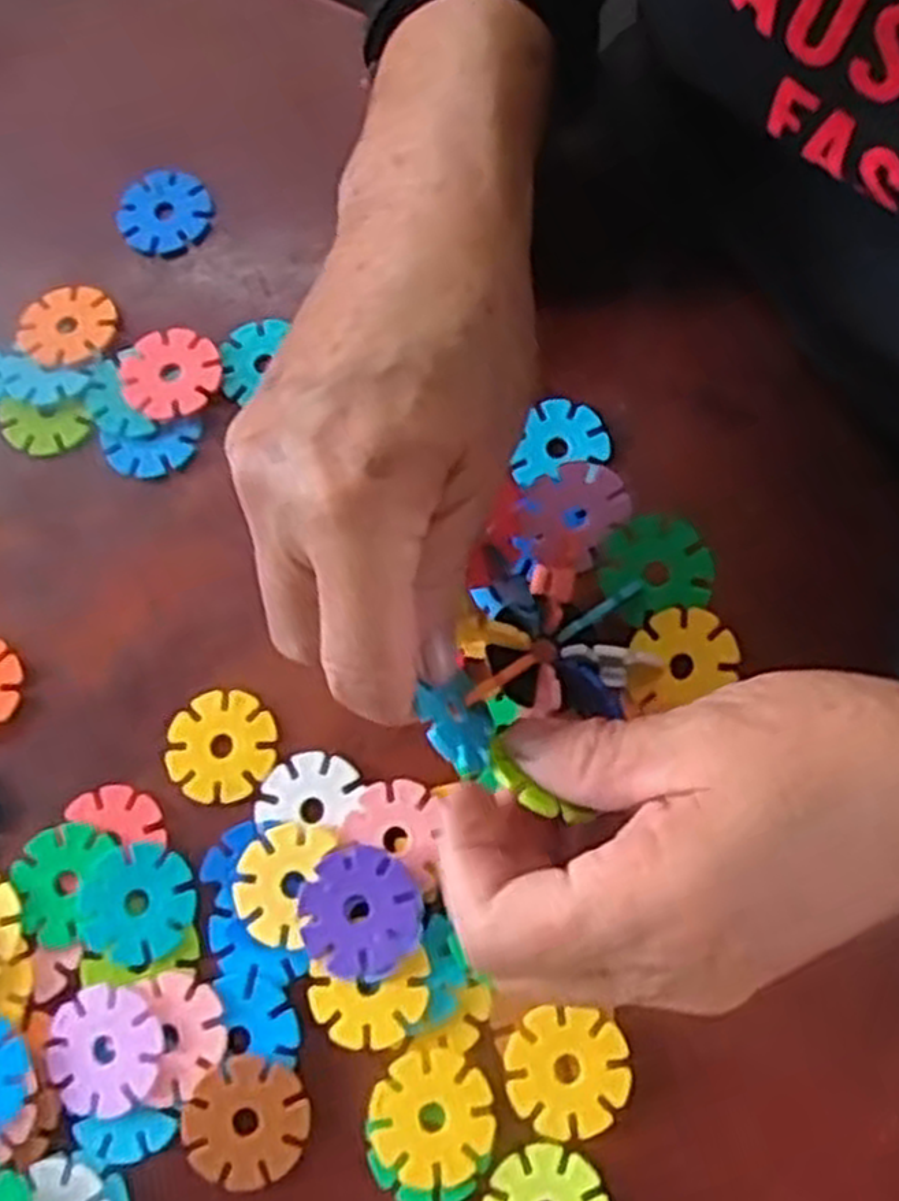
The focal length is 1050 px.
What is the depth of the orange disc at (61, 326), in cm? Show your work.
Edge pixels: (17, 326), (119, 326)
Physical size ~ 3.3 cm
Apparent size = 119 - 17 = 102 px
Depth = focal length * physical size / apparent size = 1050 * 3.3 / 102 = 34.0 cm
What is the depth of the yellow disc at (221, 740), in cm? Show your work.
Edge pixels: (221, 689), (221, 805)
Physical size ~ 3.4 cm
Apparent size = 805 - 689 = 116 px
Depth = focal length * physical size / apparent size = 1050 * 3.4 / 116 = 30.8 cm
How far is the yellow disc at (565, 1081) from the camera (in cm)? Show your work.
Edge pixels: (565, 1007), (565, 1142)
Physical size ~ 3.5 cm
Apparent size = 1142 - 1007 = 135 px
Depth = focal length * physical size / apparent size = 1050 * 3.5 / 135 = 27.2 cm
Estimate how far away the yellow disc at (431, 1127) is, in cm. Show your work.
Edge pixels: (431, 1044), (431, 1200)
Physical size ~ 4.3 cm
Apparent size = 1200 - 1044 = 156 px
Depth = focal length * physical size / apparent size = 1050 * 4.3 / 156 = 28.9 cm
